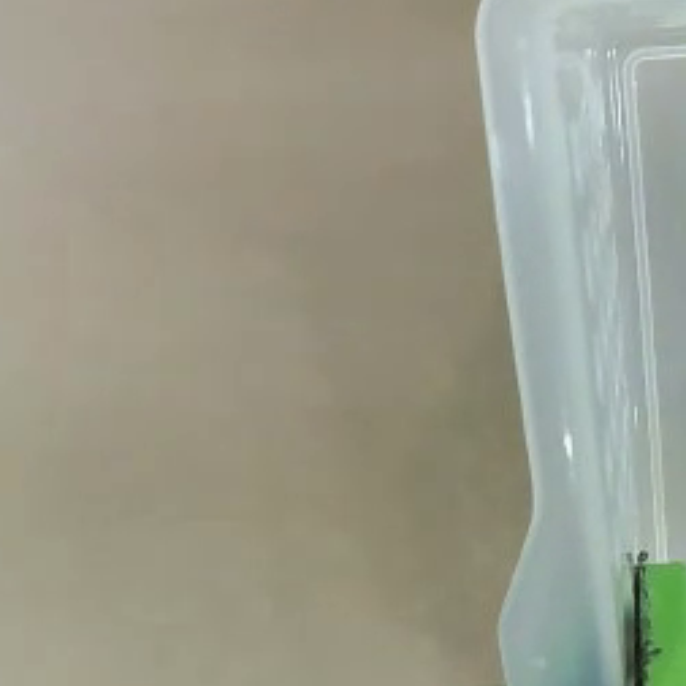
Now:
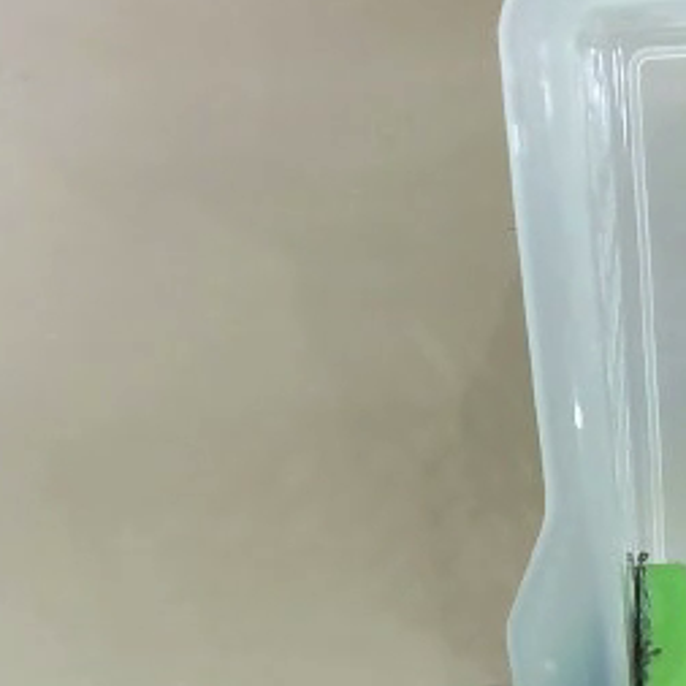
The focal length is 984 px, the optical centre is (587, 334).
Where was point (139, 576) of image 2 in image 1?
[239, 594]
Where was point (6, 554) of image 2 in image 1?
[93, 572]
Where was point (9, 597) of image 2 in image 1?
[93, 616]
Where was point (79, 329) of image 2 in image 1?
[189, 342]
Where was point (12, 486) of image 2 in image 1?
[104, 503]
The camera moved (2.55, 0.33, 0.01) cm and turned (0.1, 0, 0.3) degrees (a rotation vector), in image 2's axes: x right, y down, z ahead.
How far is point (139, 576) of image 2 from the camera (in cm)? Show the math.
Match in image 1: (239, 594)
Lens distortion: too large to triangulate
Estimated depth ~ 20.5 cm
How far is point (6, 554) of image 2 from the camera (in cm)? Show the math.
Match in image 1: (93, 572)
Lens distortion: too large to triangulate
Estimated depth ~ 20.5 cm
